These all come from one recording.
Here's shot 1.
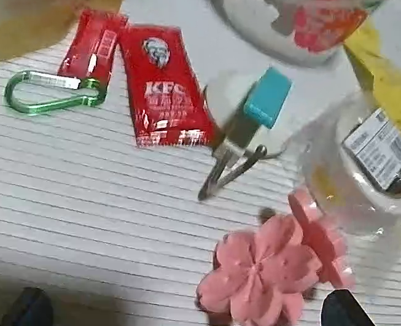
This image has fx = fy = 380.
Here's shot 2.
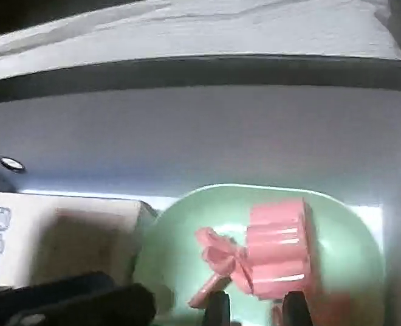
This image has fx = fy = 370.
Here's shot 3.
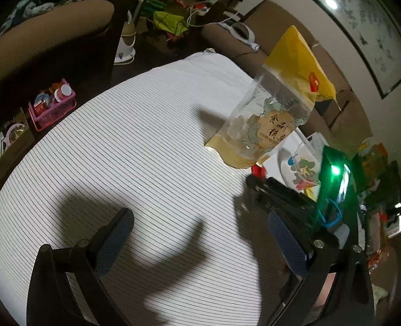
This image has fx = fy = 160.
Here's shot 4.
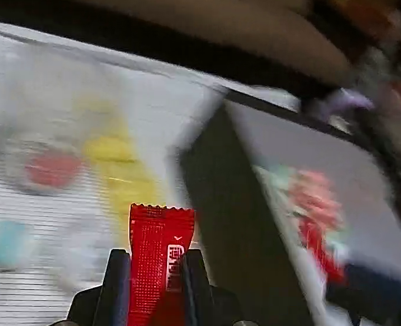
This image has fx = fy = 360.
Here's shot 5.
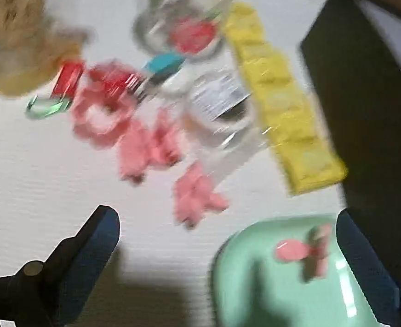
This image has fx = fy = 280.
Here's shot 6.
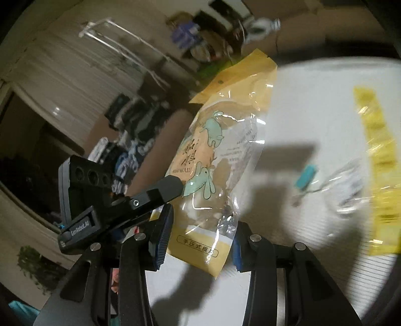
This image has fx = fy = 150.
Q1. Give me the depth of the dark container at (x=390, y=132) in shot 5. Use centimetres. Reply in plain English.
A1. I'd estimate 18.7 cm.

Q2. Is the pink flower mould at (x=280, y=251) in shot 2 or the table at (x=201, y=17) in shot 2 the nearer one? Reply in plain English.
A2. The pink flower mould is in front.

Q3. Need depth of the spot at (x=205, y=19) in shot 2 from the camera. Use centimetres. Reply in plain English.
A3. I'd estimate 31.9 cm.

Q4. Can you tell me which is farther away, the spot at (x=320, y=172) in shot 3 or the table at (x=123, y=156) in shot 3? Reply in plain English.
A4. The more distant is the table at (x=123, y=156) in shot 3.

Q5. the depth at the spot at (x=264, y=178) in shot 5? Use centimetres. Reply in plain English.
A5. Depth: 23.6 cm.

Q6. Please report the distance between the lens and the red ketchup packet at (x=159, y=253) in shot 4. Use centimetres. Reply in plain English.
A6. 12.3 cm or so.

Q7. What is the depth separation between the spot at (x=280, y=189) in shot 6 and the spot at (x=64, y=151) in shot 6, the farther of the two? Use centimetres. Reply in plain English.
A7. Approximately 79.7 cm.

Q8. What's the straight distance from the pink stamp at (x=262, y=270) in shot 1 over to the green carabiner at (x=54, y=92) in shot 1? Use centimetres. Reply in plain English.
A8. I get 11.3 cm.

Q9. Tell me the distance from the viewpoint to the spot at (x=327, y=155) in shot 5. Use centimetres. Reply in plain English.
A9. 24.8 cm.

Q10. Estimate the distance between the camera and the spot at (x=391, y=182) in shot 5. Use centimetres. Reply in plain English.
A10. Around 18.3 cm.

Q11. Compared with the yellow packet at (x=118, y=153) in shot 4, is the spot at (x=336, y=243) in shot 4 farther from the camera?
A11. Yes.

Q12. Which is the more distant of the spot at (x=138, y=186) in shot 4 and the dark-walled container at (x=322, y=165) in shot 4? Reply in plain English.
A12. The dark-walled container at (x=322, y=165) in shot 4 is further away.

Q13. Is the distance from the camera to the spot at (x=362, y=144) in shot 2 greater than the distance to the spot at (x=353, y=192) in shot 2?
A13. No.

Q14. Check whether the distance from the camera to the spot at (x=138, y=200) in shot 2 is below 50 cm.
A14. Yes.

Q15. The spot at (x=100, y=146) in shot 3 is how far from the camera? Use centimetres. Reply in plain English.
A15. Around 15.9 cm.

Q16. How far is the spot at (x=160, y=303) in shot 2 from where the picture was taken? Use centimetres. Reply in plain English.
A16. It's roughly 19.1 cm from the lens.

